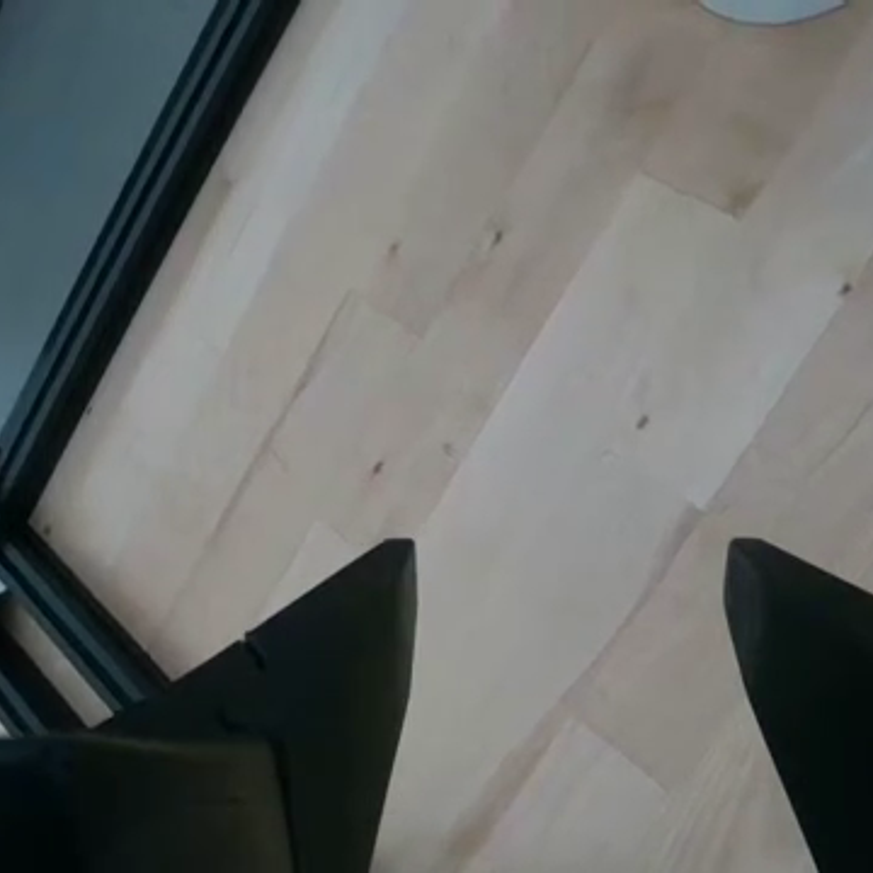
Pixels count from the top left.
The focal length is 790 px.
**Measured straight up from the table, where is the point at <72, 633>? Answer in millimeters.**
21 millimetres

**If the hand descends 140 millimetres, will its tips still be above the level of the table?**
yes

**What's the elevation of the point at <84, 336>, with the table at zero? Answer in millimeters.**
16 millimetres

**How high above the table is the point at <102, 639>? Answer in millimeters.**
17 millimetres

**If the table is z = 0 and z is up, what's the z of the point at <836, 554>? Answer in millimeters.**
0 millimetres

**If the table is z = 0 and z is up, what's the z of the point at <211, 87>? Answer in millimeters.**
16 millimetres

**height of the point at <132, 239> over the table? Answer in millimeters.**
17 millimetres

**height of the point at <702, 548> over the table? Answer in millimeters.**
0 millimetres

